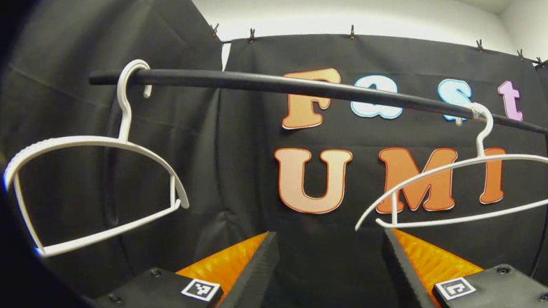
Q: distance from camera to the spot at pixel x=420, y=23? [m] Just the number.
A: 1.437
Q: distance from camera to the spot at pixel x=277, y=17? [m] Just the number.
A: 1.680
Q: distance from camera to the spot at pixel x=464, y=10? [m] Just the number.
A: 1.290
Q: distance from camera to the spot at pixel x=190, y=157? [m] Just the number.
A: 0.858
